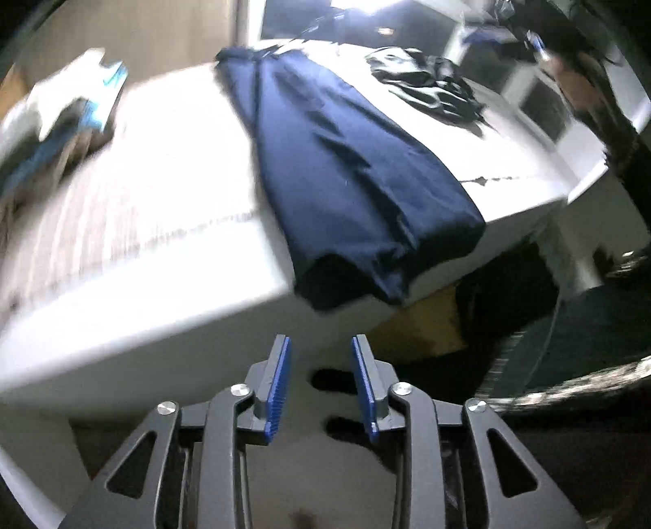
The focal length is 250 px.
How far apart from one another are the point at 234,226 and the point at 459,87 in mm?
602

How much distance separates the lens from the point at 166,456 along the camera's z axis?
0.140 feet

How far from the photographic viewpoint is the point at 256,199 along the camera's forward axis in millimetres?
213

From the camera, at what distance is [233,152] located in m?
0.239

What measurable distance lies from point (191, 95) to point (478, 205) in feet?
1.588

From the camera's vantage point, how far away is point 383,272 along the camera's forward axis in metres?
0.196

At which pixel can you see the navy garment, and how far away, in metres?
(346, 171), 0.226 metres

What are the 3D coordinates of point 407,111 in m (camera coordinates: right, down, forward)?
(0.155, -0.294, 0.366)

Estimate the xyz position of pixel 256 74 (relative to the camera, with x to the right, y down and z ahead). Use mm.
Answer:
(-113, -345, 320)

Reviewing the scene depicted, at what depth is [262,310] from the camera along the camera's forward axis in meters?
0.188

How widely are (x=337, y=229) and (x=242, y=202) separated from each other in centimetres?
9.0

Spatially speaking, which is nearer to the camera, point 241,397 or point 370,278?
point 241,397

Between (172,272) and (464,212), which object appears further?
(464,212)

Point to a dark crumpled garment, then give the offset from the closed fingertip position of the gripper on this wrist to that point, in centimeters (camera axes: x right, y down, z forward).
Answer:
(431,86), offset (24.4, -45.2, 27.0)

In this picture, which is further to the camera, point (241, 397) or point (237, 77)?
point (237, 77)

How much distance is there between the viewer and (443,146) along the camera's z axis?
33.1 centimetres

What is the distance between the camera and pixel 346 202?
207mm

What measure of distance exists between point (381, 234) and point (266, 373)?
151 mm

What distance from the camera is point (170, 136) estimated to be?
0.804 feet

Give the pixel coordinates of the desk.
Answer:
[171,261]
